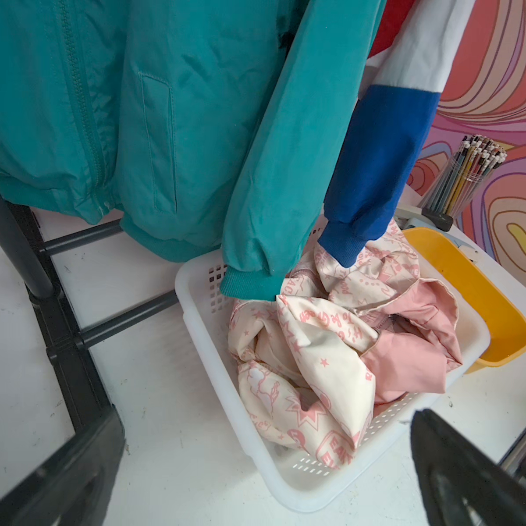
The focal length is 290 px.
is the gripper right of the teal jacket
Answer:
Yep.
is the gripper right of the white basket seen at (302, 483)
Answer:
Nope.
In the end effector frame, what up/down move lines me up with the teal jacket, in cm?
Answer:
8.3 up
